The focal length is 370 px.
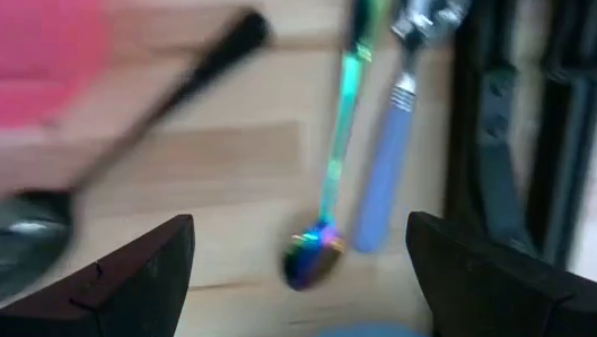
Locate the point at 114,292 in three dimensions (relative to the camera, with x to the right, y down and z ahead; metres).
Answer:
(-0.031, 0.021, 0.060)

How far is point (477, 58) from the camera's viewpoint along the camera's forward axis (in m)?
0.180

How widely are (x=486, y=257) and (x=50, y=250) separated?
0.209 m

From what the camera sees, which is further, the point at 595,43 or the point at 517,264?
the point at 595,43

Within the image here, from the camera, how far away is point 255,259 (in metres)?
0.218

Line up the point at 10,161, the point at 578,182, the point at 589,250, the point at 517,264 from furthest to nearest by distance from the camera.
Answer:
the point at 589,250 > the point at 578,182 > the point at 10,161 > the point at 517,264

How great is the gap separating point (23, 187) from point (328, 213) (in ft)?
0.543

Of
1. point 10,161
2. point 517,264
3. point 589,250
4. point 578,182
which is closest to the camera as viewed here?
point 517,264

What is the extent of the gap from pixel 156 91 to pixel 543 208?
0.734 ft

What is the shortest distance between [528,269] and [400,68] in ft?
0.466

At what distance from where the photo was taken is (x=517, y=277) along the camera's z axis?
0.069 metres

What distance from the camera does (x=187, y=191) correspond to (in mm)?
197

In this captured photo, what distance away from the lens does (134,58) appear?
6.79 inches

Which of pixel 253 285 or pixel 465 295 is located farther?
pixel 253 285

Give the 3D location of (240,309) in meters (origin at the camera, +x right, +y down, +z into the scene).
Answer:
(-0.036, 0.088, 0.226)

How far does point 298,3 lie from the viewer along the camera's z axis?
0.584ft

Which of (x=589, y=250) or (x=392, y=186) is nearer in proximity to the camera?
(x=392, y=186)

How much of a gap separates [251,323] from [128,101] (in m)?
0.152

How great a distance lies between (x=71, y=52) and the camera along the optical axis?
0.548ft

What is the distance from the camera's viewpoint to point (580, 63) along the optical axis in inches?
7.36

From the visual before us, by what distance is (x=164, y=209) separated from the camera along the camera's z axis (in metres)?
0.198

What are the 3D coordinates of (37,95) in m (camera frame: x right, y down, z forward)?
(-0.127, -0.035, 0.170)

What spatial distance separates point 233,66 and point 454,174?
133mm
